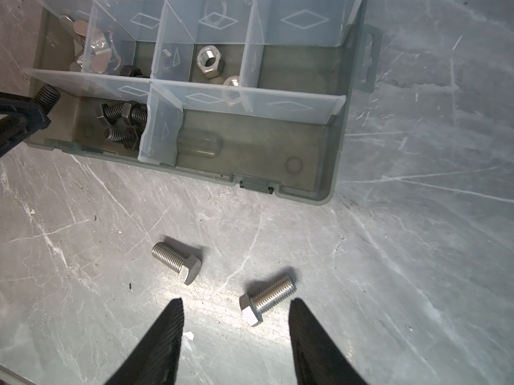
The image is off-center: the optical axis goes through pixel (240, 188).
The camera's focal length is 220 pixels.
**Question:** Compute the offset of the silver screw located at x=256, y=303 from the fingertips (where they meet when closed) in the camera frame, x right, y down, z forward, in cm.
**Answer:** 1.9, 4.6, 9.5

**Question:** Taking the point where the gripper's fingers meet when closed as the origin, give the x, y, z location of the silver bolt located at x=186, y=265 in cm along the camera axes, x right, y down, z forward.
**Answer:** -4.5, 1.8, 10.5

